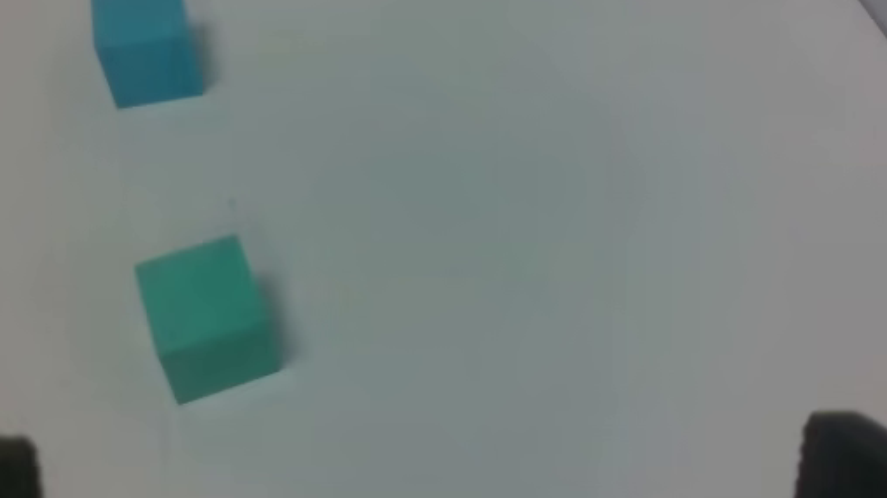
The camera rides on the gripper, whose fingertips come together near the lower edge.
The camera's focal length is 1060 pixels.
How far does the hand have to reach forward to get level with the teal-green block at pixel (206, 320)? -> 21.0 cm
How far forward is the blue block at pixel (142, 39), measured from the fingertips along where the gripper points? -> 32.9 cm
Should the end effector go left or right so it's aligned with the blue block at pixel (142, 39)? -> left
